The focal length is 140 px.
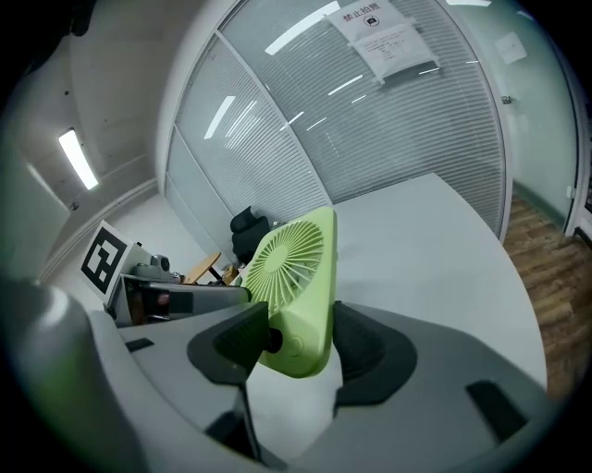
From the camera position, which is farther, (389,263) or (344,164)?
(344,164)

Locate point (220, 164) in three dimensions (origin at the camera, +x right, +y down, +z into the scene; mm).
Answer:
(-720, -639, 1101)

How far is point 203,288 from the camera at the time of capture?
4.07 inches

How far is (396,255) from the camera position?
29.8cm

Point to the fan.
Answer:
(296, 276)

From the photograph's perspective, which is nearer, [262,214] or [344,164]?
[344,164]

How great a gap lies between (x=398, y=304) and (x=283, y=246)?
239mm

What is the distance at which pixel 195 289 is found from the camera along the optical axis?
0.098 metres

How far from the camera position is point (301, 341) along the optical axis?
0.080m

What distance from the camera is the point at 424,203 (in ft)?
1.217

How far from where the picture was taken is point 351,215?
1.947 ft

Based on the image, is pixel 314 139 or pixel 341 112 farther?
pixel 314 139

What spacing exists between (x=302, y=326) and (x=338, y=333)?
2.4cm

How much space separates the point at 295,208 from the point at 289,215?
0.308ft

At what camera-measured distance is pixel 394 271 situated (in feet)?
0.883

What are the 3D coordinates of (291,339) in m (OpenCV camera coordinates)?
(-0.005, 0.073, 0.084)

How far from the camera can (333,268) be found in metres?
0.099

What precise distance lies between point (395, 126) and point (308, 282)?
79.4 centimetres
